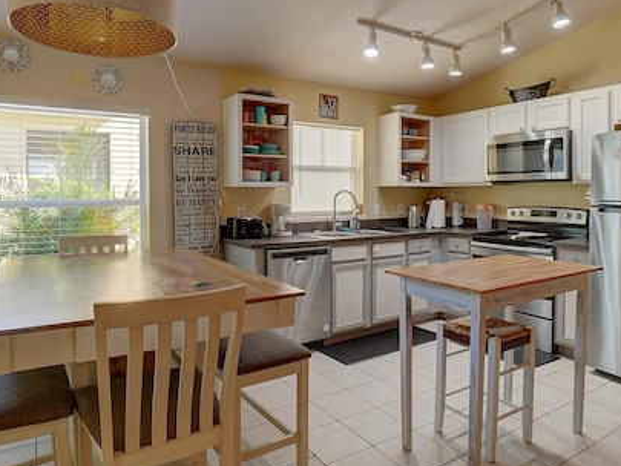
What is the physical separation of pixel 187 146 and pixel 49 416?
247 cm

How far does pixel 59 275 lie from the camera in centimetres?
209

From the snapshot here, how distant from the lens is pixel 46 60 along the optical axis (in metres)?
2.99

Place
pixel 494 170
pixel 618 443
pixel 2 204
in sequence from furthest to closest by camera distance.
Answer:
pixel 494 170, pixel 2 204, pixel 618 443

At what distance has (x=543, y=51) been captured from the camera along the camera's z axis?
13.7 feet

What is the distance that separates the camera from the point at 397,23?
3.39 m

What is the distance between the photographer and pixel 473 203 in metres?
4.87

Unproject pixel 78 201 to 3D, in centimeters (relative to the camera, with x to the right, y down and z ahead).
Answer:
(-171, -23, 321)

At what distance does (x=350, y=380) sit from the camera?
311 centimetres

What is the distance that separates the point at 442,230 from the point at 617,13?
7.42 ft

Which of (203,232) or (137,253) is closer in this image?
(137,253)

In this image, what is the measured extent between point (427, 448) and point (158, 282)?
1.55m

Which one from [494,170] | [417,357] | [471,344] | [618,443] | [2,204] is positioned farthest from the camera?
[494,170]

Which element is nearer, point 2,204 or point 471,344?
point 471,344

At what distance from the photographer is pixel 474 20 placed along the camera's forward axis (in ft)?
11.4

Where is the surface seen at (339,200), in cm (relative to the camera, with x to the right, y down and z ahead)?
(29, -35, 464)

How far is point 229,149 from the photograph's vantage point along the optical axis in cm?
370

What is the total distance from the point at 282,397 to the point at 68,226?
196cm

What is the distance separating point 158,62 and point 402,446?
3.12 m

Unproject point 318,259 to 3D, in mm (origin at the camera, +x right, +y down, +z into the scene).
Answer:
(53, 210, 3652)

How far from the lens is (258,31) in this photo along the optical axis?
3.22 m

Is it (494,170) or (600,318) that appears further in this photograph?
(494,170)

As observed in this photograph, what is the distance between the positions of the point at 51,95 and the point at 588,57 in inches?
169
